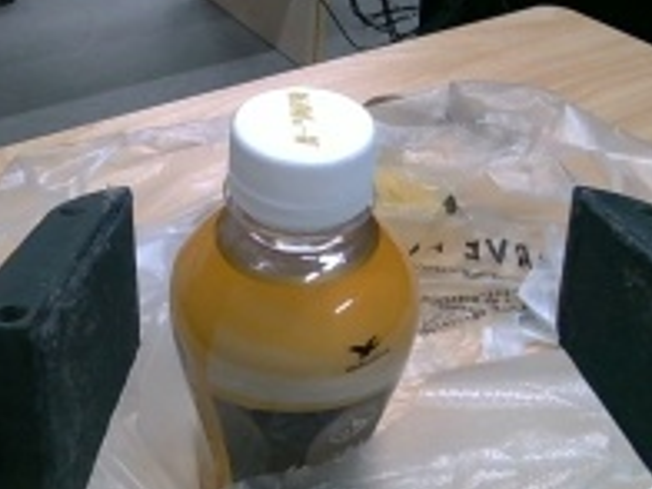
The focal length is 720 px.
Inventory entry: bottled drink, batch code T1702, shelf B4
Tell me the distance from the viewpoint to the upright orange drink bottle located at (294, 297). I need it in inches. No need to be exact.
6
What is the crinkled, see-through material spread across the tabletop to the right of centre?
A plastic bag
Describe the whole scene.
A bottle with a white cap and an orange-yellow label stands between two dark gripper jaws. Around it, a crumpled translucent plastic bag with printed lettering lies on a light wood-look table. A grey floor and some dark cables are visible in the background.
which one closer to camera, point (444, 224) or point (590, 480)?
point (590, 480)
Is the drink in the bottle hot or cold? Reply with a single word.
Unknown
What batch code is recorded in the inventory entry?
The recorded batch code is T1702.
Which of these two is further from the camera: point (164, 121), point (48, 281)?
point (164, 121)
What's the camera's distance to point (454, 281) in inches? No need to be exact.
13
